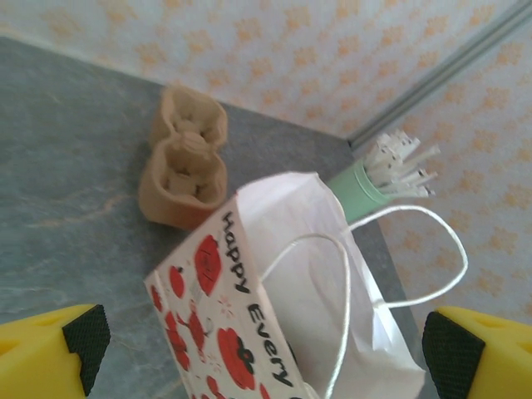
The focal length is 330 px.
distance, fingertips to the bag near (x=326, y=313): 0.293 m.
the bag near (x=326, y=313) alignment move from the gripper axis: Right: 0.067 m, down: 0.200 m.
